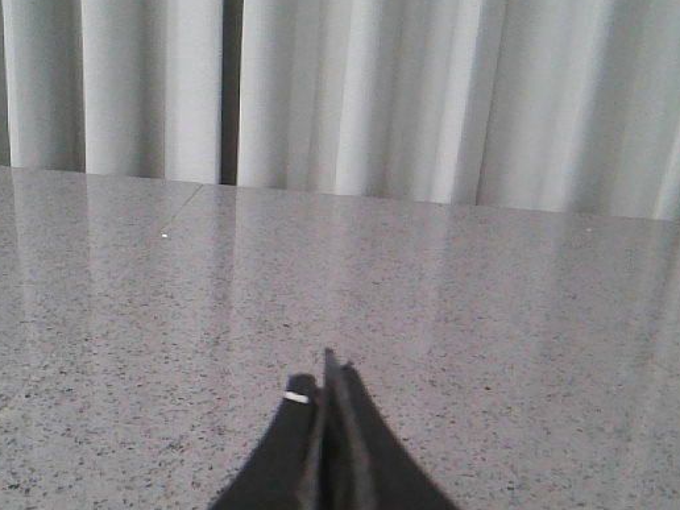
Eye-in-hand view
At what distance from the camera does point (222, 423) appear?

0.305 m.

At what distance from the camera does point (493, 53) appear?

0.708 m.

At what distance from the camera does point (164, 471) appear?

0.270 m.

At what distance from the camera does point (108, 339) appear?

0.372 m.

